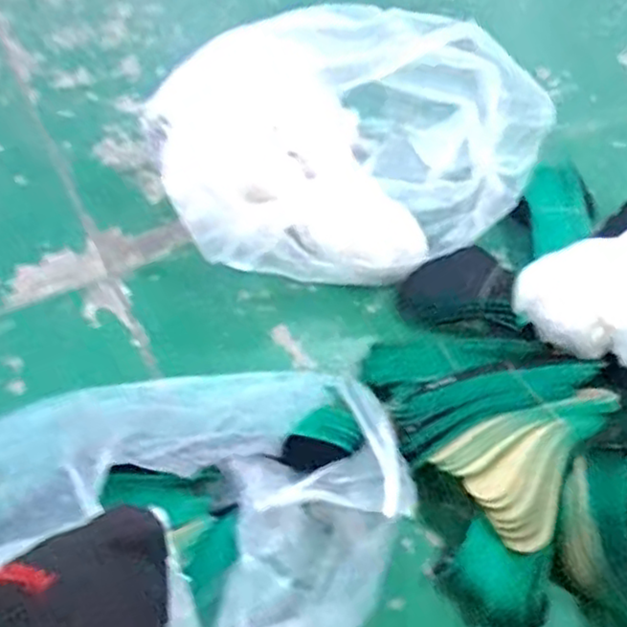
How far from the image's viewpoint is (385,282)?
3.693 feet

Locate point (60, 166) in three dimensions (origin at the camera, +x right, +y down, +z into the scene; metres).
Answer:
(-0.478, -0.276, 1.448)

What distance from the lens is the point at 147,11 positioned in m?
1.902

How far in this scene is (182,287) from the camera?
116.7 centimetres

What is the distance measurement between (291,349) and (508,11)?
46.49 inches

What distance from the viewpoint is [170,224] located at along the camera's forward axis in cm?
123.7

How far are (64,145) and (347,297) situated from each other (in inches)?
26.69

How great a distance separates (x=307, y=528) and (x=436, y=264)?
484 millimetres

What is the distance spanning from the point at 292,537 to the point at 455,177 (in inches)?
27.07

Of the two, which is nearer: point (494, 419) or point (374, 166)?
point (494, 419)

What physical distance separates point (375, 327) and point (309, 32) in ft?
1.554

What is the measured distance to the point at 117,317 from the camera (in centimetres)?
112.6

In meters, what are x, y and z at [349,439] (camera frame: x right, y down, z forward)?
(0.047, 0.162, 0.889)

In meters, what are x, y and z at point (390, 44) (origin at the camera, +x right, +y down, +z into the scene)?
(0.119, -0.403, 1.106)

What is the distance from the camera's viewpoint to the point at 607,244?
89.7 cm

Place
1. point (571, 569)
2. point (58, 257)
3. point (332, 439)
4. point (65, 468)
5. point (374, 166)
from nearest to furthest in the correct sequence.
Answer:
point (65, 468)
point (571, 569)
point (332, 439)
point (58, 257)
point (374, 166)

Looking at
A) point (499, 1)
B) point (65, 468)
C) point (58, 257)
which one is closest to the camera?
point (65, 468)

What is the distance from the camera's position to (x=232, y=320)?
116.3 cm

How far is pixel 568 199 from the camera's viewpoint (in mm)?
1265

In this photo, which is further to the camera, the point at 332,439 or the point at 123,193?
the point at 123,193

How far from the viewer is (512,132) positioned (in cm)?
114.3

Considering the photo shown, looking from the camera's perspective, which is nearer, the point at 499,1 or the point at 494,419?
the point at 494,419

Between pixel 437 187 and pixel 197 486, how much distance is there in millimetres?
647
